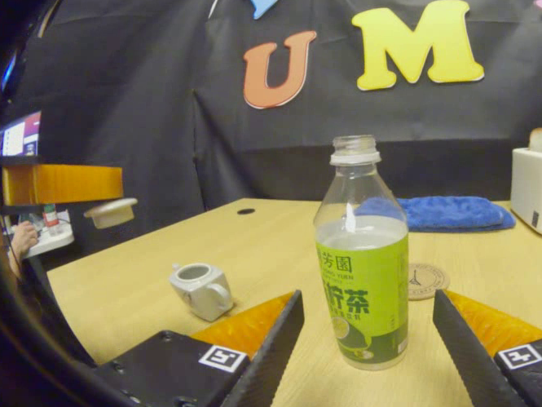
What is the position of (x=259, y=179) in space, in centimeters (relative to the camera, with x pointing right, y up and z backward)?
(-4.4, 9.7, -97.2)

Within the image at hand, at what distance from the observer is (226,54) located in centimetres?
105.0

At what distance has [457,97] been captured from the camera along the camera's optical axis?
1.534 ft

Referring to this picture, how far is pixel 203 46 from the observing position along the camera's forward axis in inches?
46.96

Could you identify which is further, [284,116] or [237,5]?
[237,5]

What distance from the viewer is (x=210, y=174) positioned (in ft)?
3.911

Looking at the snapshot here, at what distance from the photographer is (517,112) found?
366 mm

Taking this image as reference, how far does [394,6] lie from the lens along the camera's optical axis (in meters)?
0.517

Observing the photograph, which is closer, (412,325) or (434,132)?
(412,325)

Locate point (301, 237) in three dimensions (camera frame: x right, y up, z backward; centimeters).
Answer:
(5.8, -7.7, -51.6)

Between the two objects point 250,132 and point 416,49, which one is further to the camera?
point 250,132

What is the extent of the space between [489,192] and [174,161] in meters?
1.239

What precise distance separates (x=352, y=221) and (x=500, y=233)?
1.258ft

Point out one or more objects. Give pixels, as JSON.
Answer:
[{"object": "water bottle", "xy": [362, 272]}, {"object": "lid", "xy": [112, 211]}]

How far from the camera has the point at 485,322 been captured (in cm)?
7.4

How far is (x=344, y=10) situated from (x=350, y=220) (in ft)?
2.962

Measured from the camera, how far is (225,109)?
1067 millimetres

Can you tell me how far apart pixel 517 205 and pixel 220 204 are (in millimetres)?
1087
